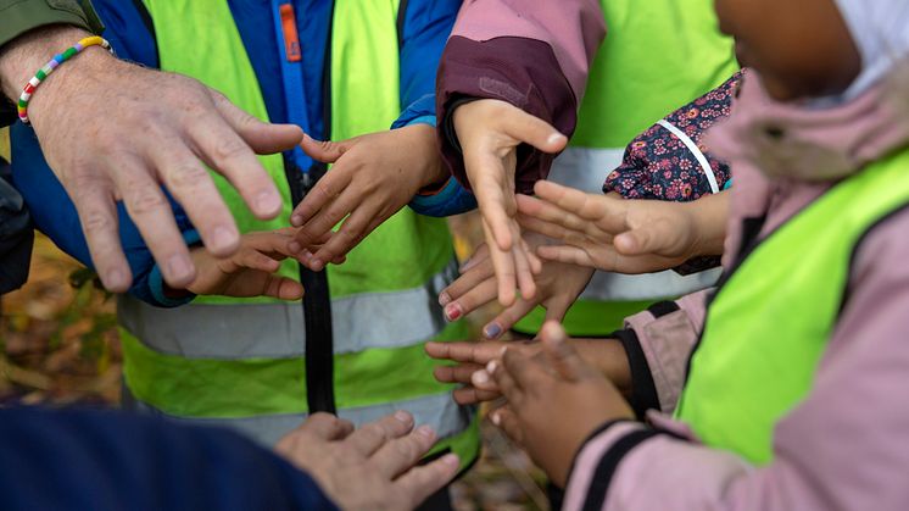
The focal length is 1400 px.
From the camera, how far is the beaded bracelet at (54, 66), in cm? ~78.4 centimetres
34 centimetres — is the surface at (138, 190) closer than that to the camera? no
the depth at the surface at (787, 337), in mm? ~594 millimetres
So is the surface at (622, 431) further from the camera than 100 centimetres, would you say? no
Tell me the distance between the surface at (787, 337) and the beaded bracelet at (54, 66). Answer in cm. ~43.6 centimetres
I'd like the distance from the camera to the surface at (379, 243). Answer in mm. ~885 millimetres
